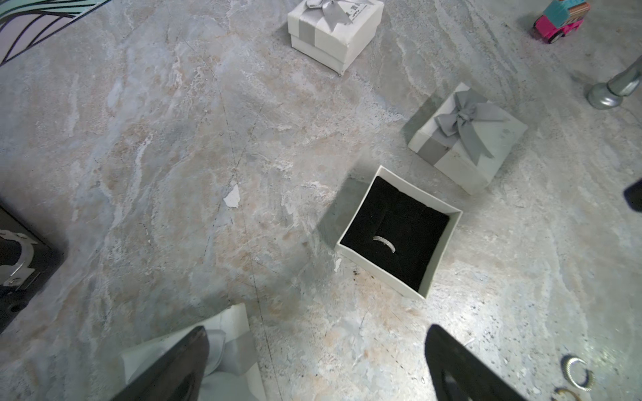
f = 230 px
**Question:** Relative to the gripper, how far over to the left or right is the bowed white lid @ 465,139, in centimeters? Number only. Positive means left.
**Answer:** -13.4

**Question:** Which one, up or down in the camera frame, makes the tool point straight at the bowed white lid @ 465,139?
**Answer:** up

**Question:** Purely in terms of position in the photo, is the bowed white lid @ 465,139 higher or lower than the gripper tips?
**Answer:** higher

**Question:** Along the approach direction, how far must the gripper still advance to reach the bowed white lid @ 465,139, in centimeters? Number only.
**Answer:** 14.2

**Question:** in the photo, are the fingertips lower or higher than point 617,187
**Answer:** lower

